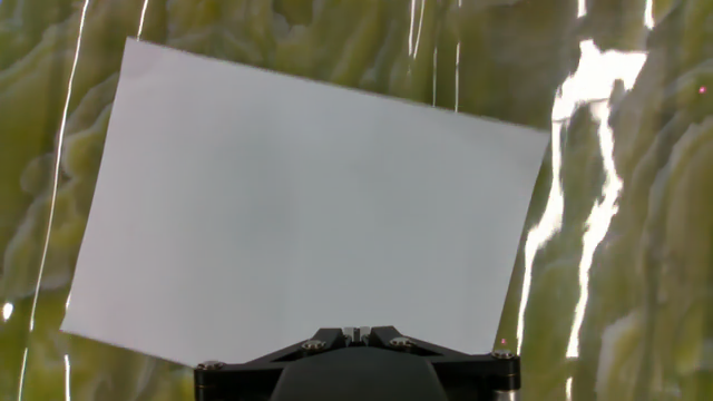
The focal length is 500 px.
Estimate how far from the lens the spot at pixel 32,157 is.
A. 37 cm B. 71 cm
A

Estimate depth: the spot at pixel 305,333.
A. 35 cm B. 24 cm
A

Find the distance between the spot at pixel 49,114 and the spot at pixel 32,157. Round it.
3 cm

